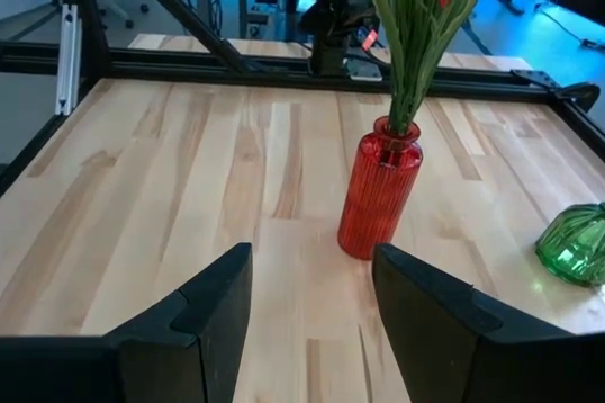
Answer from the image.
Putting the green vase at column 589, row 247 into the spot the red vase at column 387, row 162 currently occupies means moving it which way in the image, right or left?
left
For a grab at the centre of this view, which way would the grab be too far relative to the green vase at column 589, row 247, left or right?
left
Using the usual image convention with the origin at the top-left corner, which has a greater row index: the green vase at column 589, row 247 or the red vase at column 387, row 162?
the green vase
